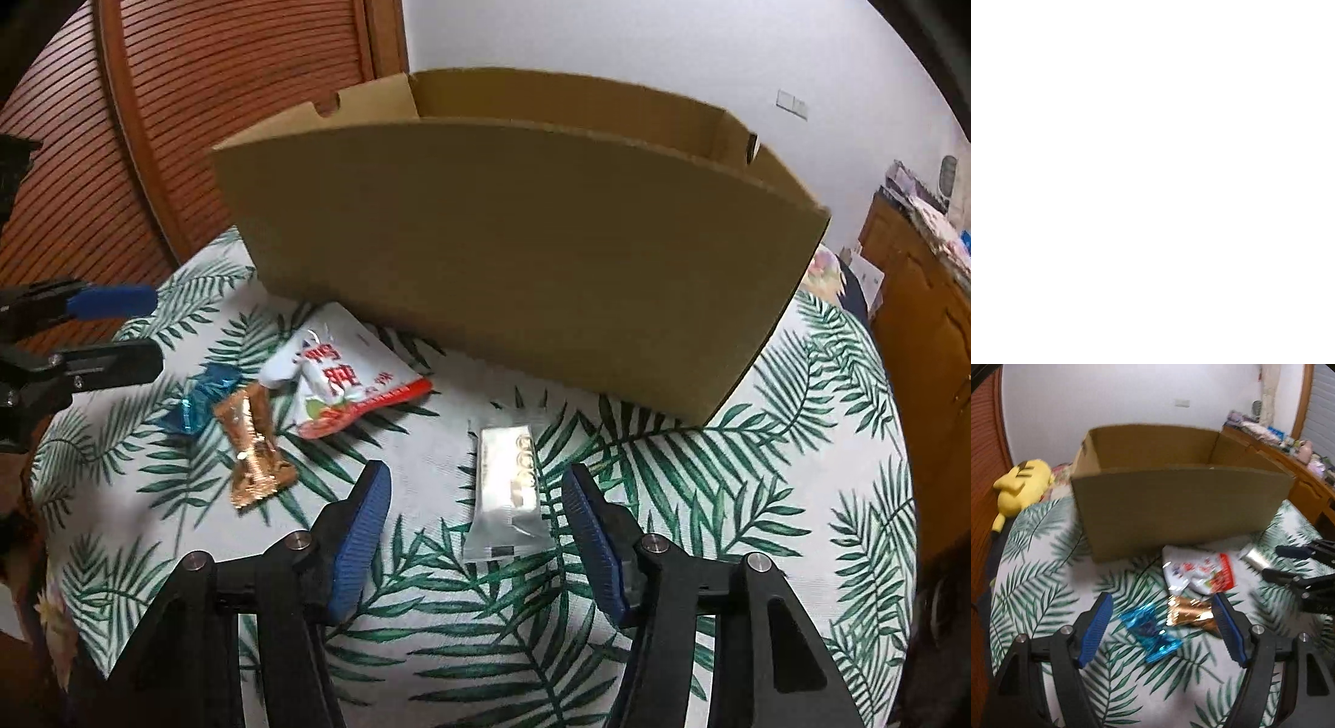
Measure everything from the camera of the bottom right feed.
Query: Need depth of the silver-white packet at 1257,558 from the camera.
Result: 8.5 in
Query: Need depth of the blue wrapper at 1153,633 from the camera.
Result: 6.0 in
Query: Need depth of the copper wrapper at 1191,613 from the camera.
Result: 6.6 in
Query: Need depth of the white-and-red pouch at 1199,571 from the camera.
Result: 7.7 in
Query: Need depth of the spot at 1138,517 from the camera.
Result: 6.8 in
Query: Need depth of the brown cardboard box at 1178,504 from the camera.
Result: 6.8 in
